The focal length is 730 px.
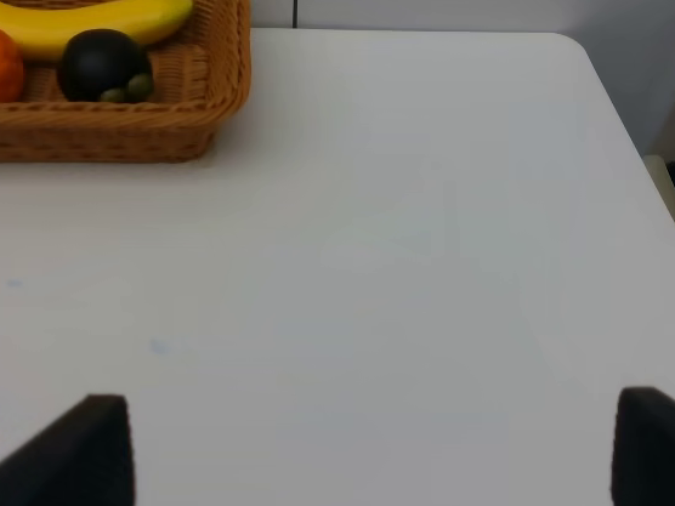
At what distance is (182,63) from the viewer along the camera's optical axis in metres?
0.605

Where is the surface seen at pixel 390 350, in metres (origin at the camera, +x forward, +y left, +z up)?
(0.438, -0.032, -0.058)

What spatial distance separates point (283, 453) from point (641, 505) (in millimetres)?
299

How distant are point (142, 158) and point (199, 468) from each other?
0.765 ft

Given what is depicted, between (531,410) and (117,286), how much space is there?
0.259 metres

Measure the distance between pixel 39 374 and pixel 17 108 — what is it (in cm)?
16.6

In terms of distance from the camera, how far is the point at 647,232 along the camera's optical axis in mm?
521

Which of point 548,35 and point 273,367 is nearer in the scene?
point 273,367

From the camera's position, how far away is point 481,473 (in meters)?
0.389

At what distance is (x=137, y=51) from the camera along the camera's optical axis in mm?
521

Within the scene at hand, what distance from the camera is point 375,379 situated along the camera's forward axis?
0.424 metres

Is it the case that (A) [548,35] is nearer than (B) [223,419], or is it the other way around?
(B) [223,419]

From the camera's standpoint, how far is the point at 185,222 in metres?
0.497

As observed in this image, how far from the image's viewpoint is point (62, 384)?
410 millimetres

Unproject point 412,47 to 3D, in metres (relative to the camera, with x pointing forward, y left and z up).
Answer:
(0.660, -0.068, 0.185)

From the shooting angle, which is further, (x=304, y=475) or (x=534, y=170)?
(x=534, y=170)

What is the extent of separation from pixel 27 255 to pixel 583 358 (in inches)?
13.81

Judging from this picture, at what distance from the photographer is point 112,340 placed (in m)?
0.431

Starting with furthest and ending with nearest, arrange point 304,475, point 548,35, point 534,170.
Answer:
1. point 548,35
2. point 534,170
3. point 304,475

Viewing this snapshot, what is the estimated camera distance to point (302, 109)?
589 millimetres

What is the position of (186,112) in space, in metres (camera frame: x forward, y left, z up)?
(0.471, 0.097, 0.090)

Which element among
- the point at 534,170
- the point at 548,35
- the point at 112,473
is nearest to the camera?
the point at 112,473

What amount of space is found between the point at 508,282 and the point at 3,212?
1.103 feet
